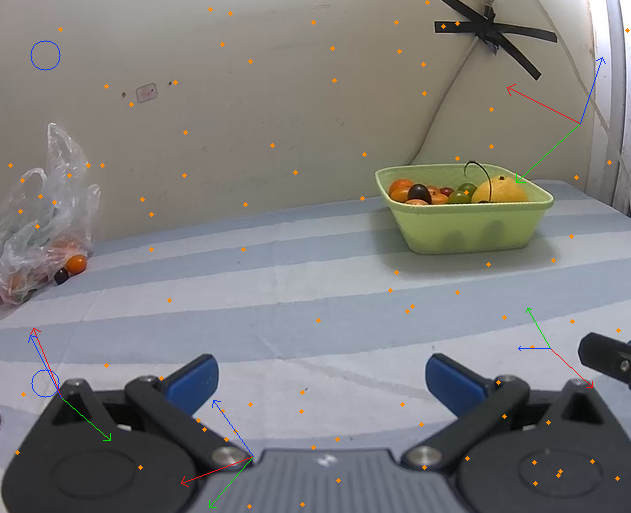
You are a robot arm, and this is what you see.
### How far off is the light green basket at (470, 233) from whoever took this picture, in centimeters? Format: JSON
{"answer_cm": 27.0}

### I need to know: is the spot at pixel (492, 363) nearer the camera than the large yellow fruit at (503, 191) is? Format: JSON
{"answer": true}

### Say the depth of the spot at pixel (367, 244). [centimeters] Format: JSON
{"answer_cm": 33.2}

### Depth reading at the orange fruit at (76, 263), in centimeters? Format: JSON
{"answer_cm": 38.5}

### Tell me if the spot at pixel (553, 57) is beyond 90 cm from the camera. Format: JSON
{"answer": false}

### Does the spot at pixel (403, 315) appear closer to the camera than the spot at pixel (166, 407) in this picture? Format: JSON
{"answer": false}

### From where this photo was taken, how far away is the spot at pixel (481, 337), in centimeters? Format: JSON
{"answer_cm": 19.5}

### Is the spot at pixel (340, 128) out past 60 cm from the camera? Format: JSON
{"answer": false}

